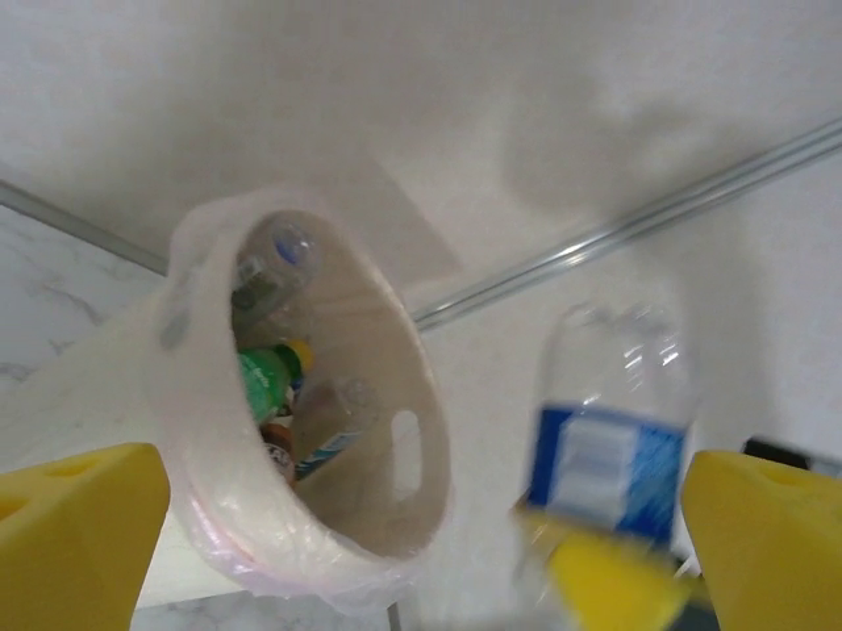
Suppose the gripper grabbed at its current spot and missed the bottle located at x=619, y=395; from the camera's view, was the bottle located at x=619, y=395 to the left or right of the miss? right
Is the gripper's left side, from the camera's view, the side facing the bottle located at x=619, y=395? no
